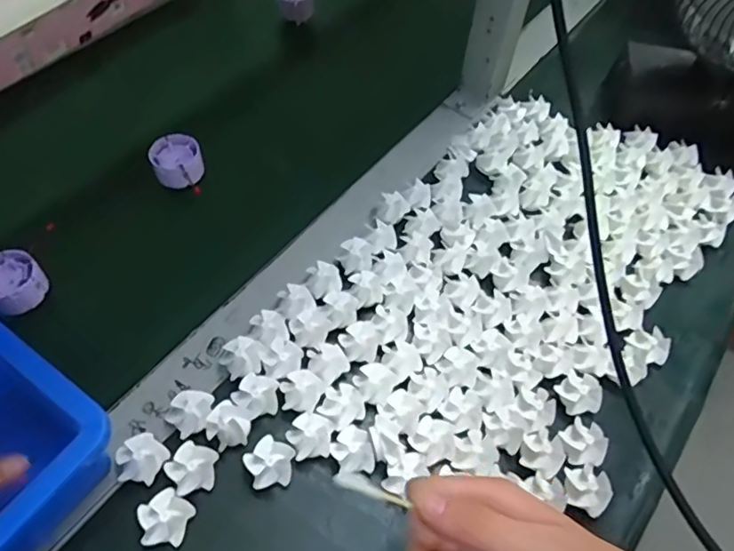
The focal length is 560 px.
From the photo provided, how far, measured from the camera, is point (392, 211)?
515mm

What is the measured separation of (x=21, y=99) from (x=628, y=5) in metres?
0.773

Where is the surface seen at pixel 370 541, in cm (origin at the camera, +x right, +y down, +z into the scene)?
(0.2, 18.0, 37.7)

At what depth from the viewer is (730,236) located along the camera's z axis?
21.32 inches

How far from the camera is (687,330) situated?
0.476 m

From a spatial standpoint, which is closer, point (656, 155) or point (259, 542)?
point (259, 542)

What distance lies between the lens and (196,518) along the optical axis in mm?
377

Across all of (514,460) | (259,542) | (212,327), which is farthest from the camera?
(212,327)

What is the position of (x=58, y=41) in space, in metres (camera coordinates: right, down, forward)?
(-0.347, -0.263, 0.626)

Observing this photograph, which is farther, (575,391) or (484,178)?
(484,178)

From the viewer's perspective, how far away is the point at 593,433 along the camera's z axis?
0.412m

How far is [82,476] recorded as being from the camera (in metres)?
0.371

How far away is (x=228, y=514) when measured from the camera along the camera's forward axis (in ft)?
1.246

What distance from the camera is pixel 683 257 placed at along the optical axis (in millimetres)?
503

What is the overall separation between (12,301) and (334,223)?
0.275 meters

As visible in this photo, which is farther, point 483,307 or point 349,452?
point 483,307

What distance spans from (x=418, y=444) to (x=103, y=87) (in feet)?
2.261

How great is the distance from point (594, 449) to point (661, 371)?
10.8 cm

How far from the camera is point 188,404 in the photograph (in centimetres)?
40.4

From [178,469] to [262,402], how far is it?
72 millimetres

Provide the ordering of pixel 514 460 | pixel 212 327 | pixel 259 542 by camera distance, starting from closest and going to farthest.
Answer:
pixel 259 542
pixel 514 460
pixel 212 327

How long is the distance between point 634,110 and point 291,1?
431 mm

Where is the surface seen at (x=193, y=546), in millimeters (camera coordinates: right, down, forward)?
(-115, 178, 368)
